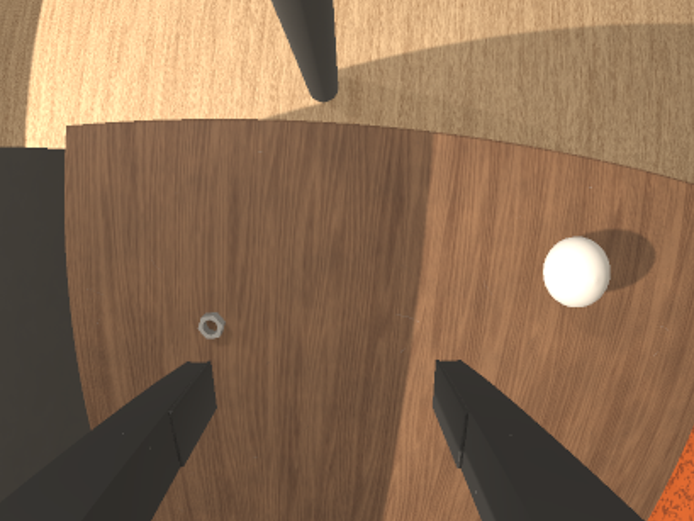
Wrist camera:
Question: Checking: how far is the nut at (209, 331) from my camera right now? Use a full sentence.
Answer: The camera is separated from the nut at (209, 331) by 13.2 inches.

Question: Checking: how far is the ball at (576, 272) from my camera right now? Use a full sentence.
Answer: The camera is separated from the ball at (576, 272) by 11.0 inches.

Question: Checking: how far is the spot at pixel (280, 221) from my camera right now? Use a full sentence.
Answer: The camera is separated from the spot at pixel (280, 221) by 12.7 inches.

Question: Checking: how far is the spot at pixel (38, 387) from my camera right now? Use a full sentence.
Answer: The camera is separated from the spot at pixel (38, 387) by 27.0 inches.

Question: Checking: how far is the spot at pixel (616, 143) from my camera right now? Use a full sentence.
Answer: The camera is separated from the spot at pixel (616, 143) by 48.2 inches.

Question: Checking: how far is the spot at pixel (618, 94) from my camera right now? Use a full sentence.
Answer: The camera is separated from the spot at pixel (618, 94) by 46.8 inches.

